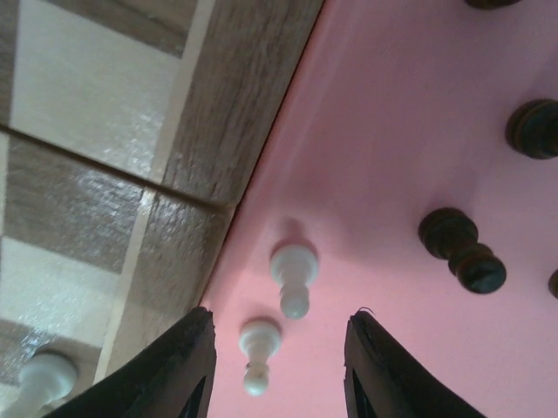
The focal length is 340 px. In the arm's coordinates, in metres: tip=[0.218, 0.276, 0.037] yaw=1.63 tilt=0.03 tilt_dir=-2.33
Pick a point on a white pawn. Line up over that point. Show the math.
White pawn: pixel (260, 335)
Spot straight below the gripper: (284, 295)
Offset right in the picture ≈ -0.008 m
Offset up in the picture ≈ -0.022 m
Picture right, in the arm's axes = (cos(yaw), sin(yaw)) = (cos(1.63), sin(1.63)) = (-0.059, 0.998)
Picture up, in the arm's axes = (-sin(yaw), cos(yaw)) = (-0.998, -0.059)
Move = offset right * picture right + offset up * picture up = -0.008 * (-0.059, 0.998) + (-0.022) * (-0.998, -0.059) = (0.022, -0.007) m
Goal = tip + move = (0.218, 0.276) + (0.022, -0.007) = (0.240, 0.269) m
Length of the move = sqrt(0.022^2 + (-0.007)^2) = 0.023 m
Lined up to begin with (within 0.02 m)? 0.023 >= 0.02, so no
